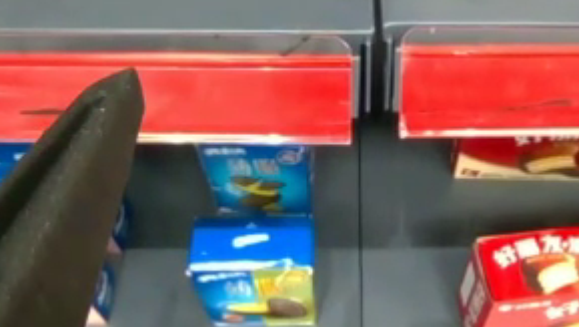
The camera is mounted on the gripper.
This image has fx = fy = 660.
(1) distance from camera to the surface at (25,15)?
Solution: 0.283 m
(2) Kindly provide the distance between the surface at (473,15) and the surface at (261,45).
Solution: 0.089 m
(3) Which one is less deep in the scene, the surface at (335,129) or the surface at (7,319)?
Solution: The surface at (7,319)
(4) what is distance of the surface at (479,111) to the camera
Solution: 0.268 m
